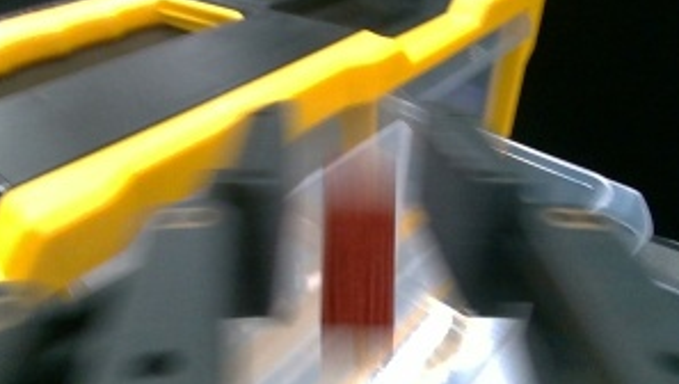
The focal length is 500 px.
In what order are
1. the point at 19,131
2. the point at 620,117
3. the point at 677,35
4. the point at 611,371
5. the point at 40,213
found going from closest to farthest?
the point at 611,371 → the point at 40,213 → the point at 19,131 → the point at 677,35 → the point at 620,117

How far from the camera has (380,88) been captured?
0.569 feet

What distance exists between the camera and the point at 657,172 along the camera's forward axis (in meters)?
1.101

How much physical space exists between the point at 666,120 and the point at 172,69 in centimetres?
114.6

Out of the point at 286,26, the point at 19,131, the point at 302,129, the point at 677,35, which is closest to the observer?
the point at 19,131

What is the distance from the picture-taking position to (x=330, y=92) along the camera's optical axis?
0.157 meters

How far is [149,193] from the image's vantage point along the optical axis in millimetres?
113

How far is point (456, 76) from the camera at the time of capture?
212 millimetres

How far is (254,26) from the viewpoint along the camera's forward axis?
186mm

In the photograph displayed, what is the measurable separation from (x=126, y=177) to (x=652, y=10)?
43.60 inches

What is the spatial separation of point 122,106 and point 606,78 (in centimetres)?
112.0

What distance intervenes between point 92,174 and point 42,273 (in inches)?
0.90

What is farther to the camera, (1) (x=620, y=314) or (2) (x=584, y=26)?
(2) (x=584, y=26)

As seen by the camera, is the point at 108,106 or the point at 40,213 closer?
the point at 40,213

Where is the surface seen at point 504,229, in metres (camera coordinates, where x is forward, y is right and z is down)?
(0.090, 0.029, 0.007)

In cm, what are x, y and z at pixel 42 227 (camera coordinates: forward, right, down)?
(9.5, -5.9, 0.7)

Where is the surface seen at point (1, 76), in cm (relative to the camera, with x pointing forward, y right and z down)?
(18.6, -13.2, -4.5)

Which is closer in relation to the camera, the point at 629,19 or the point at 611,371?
the point at 611,371

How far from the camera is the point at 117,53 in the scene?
0.208m

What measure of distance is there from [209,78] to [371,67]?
0.053 meters

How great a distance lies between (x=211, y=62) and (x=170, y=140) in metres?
0.049

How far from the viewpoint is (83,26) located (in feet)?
0.695

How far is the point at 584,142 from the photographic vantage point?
1.140m
